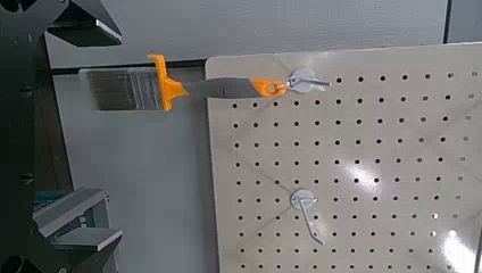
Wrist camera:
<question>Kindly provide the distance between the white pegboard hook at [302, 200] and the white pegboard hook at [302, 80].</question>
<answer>The direct distance between the white pegboard hook at [302, 200] and the white pegboard hook at [302, 80] works out to 17.5 centimetres.</answer>
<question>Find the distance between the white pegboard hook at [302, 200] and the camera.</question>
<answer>The distance from the camera to the white pegboard hook at [302, 200] is 36.5 centimetres.</answer>
